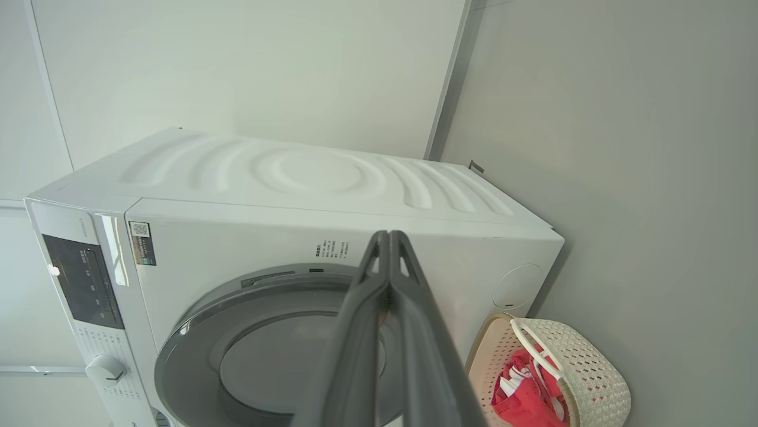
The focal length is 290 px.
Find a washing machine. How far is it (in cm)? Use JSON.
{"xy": [206, 230], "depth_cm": 35.1}
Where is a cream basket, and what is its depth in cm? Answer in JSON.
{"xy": [590, 381], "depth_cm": 37.4}
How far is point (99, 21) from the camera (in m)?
0.649
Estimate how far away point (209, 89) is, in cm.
76.8
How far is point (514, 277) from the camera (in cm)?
47.6
